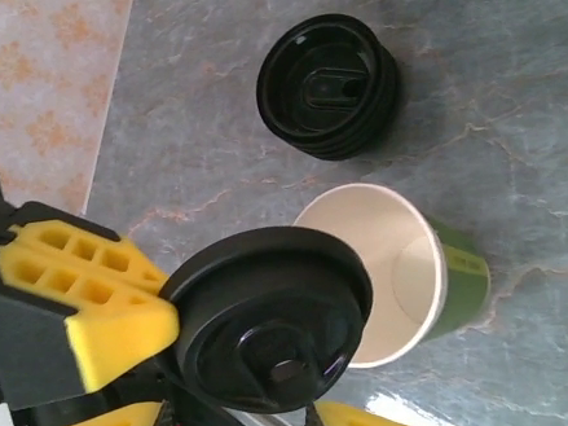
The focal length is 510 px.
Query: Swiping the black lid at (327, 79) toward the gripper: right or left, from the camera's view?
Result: left
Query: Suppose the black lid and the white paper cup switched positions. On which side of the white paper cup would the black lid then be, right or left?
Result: right
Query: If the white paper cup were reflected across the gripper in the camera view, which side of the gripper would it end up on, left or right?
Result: left
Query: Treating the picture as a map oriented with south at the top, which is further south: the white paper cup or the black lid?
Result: the black lid
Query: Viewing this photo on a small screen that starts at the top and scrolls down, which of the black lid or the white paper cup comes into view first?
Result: the black lid
